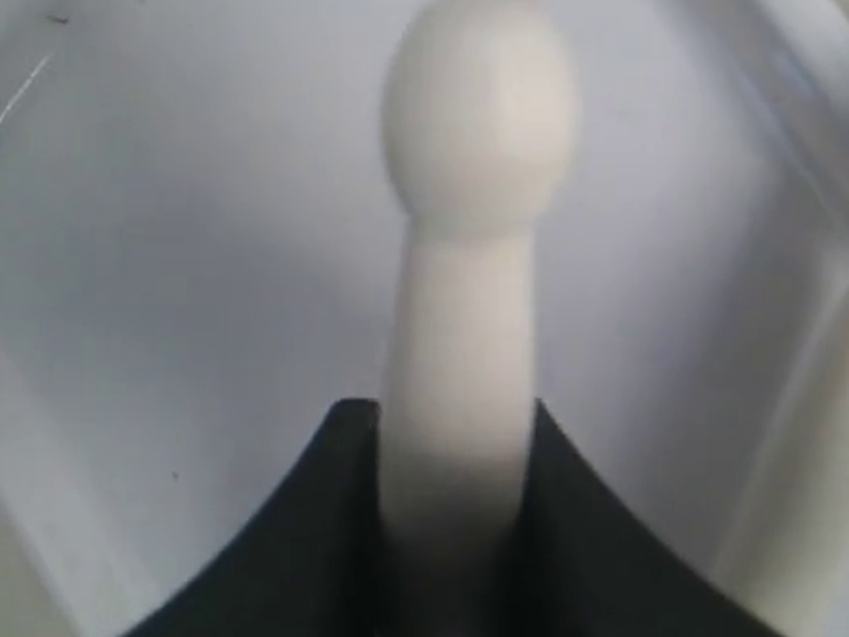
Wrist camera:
sensor-to-white tray at x=132, y=217 distance ... 19.5 centimetres.
in-plane offset from the gripper axis to the white tray at x=132, y=217 ... Left: 6.2 centimetres and up: 0.4 centimetres.
